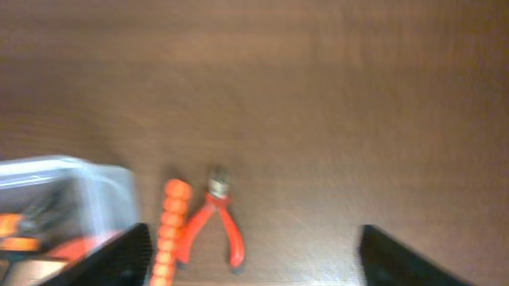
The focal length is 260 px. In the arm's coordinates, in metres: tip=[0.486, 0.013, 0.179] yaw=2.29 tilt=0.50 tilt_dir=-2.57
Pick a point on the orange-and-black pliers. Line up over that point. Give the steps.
Orange-and-black pliers: pixel (218, 198)
Going straight down, the gripper lands at: (238, 185)
Offset right in the picture ≈ -0.021 m
Offset up in the picture ≈ -0.013 m
Picture right, in the arm's axes = (cos(yaw), sin(yaw)) = (cos(2.29), sin(2.29)) = (-0.659, 0.752)
Picture up, in the arm's axes = (-sin(yaw), cos(yaw)) = (-0.752, -0.659)
Move = offset right × picture right + offset up × picture up = -0.021 × (-0.659, 0.752) + (-0.013) × (-0.752, -0.659) = (0.024, -0.007) m
Target = tip + move = (0.486, 0.013) + (0.024, -0.007) = (0.510, 0.006) m
Distance to move = √(0.024² + (-0.007)²) = 0.025 m
Lined up before moving (within 0.02 m)? 0.025 ≥ 0.02, so no
